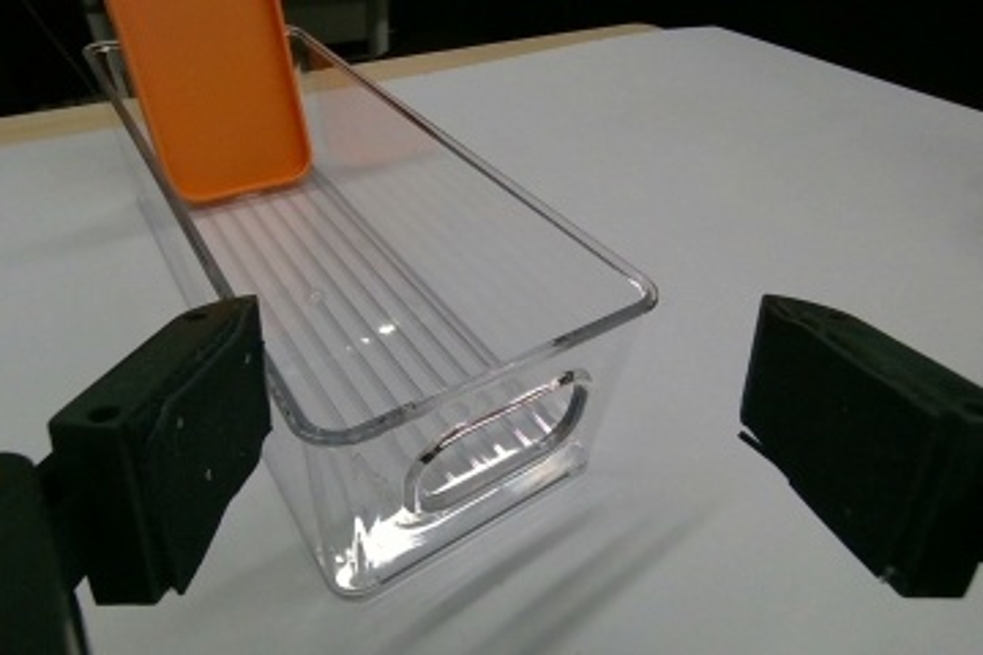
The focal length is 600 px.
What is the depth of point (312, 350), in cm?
23.2
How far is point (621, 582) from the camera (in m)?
0.172
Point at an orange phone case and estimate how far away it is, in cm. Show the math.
Position in the image: (206, 47)
Endpoints: (143, 104), (292, 72)
Span in the image = sqrt((292 - 143)**2 + (104 - 72)**2) = 152 px
True span ~ 7.3 cm
Depth = focal length * true span / span in the image = 600 * 7.3 / 152 = 28.8 cm
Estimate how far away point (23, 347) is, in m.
0.221
